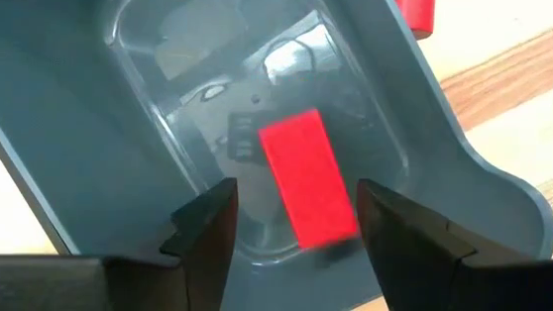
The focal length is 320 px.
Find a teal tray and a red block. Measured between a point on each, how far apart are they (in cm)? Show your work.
Teal tray: at (50, 73), depth ≈ 14.3 cm
Red block: at (308, 177), depth ≈ 14.8 cm
Gap in the image plane ≈ 12.6 cm
Depth gap = 14.8 - 14.3 = 0.5 cm
Straight-line distance = √(gap in the image plane² + depth gap²) = √(12.6² + 0.5²) = 12.6 cm
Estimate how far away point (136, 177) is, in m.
0.159
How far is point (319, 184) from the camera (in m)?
0.147
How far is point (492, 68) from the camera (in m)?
0.169
